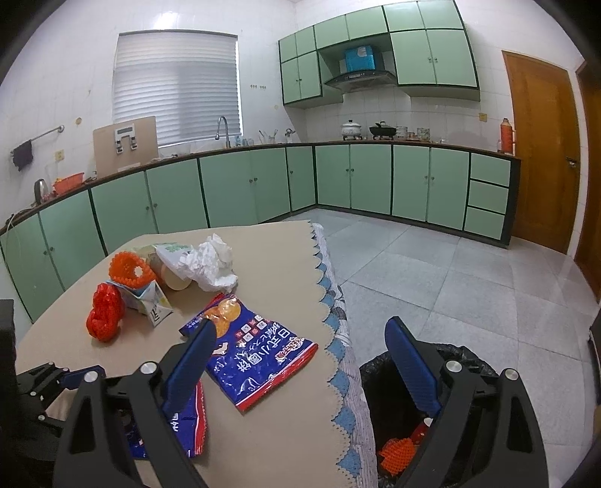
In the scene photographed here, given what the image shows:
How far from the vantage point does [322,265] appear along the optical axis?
1.112ft

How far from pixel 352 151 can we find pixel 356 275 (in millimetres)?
1459

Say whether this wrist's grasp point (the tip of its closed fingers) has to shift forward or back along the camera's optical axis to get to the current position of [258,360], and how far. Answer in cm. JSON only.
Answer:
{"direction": "forward", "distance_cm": 5.3}

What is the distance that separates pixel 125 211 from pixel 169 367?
169.1 centimetres

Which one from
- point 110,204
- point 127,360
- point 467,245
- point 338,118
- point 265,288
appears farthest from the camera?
point 338,118

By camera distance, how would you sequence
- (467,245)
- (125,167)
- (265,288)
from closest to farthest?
1. (265,288)
2. (125,167)
3. (467,245)

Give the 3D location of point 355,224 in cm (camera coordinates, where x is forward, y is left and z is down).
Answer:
(210.2, -50.4, -28.7)

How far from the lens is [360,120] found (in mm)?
2422

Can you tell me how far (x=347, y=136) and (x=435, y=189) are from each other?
3.823 ft

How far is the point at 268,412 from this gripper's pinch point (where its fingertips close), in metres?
0.088

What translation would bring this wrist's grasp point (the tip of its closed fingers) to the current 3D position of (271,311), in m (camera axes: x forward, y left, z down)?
(0.127, 0.035, 0.027)

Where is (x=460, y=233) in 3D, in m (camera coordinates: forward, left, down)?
(1.672, -1.404, -0.195)

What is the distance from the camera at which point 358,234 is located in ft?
6.149

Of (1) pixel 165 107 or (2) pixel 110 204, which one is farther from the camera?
(1) pixel 165 107

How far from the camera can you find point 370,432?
12.3 cm

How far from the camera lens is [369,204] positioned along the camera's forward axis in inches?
88.32

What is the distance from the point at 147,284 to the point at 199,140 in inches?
89.86

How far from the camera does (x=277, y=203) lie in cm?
226.4

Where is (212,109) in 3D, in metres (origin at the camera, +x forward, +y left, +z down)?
(1.957, 0.940, -1.545)

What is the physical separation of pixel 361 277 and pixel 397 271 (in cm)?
22.9

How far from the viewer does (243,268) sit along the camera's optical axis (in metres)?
0.355

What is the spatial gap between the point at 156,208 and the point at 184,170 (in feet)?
1.177

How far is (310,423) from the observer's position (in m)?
0.134

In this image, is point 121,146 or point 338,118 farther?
point 338,118

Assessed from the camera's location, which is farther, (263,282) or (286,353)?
(263,282)

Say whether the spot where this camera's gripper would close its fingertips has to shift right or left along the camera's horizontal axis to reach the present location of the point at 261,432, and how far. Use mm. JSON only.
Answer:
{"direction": "left", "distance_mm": 29}

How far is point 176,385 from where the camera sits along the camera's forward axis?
65 millimetres
